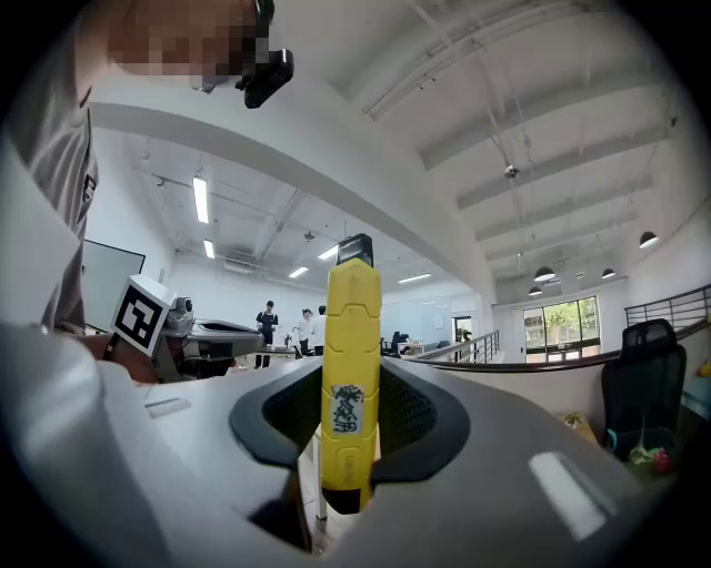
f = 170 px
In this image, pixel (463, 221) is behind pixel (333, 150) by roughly 240 cm.
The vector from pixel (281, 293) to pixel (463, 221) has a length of 646 cm.
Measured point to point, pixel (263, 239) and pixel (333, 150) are 404 cm apart.
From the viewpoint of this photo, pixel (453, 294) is 546 cm away.
